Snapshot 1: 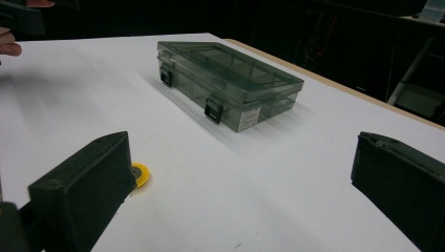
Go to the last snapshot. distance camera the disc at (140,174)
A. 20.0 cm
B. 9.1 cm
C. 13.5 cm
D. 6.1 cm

A

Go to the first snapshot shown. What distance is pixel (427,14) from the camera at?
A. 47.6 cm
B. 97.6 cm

B

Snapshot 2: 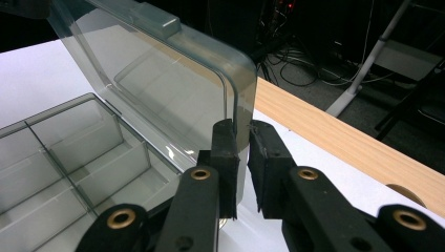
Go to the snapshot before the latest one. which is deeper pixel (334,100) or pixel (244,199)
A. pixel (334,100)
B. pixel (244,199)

A

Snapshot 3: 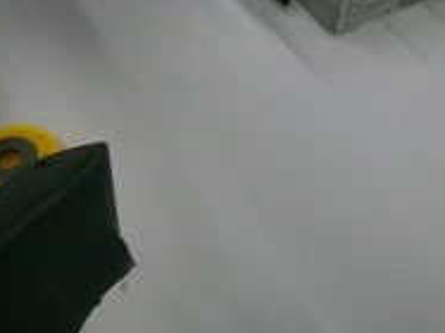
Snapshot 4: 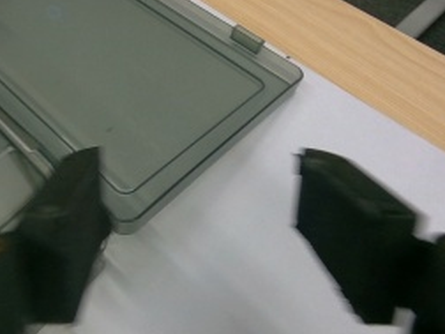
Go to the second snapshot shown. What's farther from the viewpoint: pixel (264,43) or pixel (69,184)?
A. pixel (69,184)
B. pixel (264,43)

B

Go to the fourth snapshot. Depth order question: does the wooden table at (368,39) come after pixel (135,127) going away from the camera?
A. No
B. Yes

B

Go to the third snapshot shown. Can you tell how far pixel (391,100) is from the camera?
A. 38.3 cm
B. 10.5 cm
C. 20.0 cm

C

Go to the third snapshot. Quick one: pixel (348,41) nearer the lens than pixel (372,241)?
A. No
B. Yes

A

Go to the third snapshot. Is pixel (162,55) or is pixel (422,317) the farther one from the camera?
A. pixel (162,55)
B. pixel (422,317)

A

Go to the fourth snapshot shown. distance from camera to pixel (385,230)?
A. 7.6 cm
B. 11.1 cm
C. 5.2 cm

A

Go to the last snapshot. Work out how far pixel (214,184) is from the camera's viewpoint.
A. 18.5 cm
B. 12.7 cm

A

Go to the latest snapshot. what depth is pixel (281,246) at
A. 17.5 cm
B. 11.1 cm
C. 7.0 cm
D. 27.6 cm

A

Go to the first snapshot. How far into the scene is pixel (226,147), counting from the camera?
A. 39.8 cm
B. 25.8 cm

B

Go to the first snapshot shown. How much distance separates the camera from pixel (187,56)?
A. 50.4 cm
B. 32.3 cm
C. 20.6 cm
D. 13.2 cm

B

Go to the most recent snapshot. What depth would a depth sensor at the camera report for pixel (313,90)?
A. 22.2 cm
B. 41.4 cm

A

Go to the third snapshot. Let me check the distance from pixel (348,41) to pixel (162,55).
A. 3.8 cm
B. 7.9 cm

B

